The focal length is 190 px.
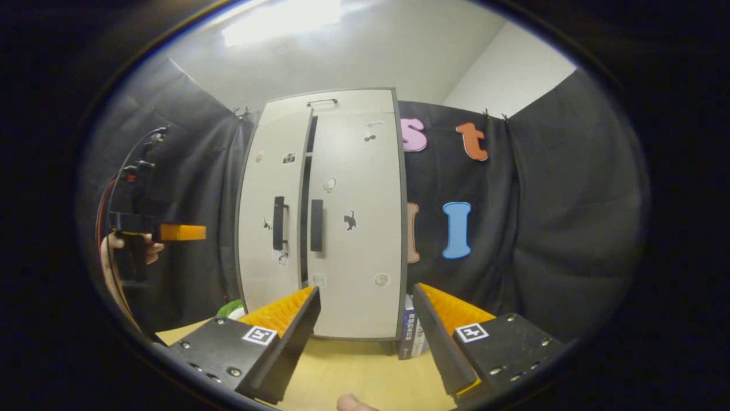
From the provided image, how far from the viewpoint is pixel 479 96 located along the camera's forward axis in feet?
3.75

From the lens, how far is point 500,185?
806mm

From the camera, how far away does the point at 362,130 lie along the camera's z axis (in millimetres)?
537

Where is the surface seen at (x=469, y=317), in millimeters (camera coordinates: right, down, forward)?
(62, 74, 77)

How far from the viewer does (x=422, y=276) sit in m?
0.81

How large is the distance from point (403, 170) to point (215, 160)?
39.26 inches

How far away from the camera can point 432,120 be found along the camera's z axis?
895 mm

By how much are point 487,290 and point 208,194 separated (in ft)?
5.45

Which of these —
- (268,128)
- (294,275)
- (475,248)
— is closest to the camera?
(294,275)

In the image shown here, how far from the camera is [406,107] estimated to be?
3.016 feet

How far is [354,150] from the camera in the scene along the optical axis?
1.724ft

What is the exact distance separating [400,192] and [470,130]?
0.77 metres

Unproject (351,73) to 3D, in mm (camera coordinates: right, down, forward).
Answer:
(-140, -1509, 1418)

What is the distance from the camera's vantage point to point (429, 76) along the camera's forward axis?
1.43 meters

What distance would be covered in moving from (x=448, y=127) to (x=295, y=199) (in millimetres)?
907

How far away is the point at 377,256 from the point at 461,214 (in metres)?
0.58

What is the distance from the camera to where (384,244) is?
0.48 metres

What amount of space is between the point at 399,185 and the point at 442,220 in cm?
45.5

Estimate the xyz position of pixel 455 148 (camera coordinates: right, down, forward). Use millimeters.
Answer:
(482, -351, 865)

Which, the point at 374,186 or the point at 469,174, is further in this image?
the point at 469,174

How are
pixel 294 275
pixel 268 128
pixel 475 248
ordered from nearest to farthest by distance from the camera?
pixel 294 275 < pixel 268 128 < pixel 475 248

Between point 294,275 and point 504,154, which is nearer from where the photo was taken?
point 294,275

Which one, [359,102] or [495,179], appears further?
[495,179]
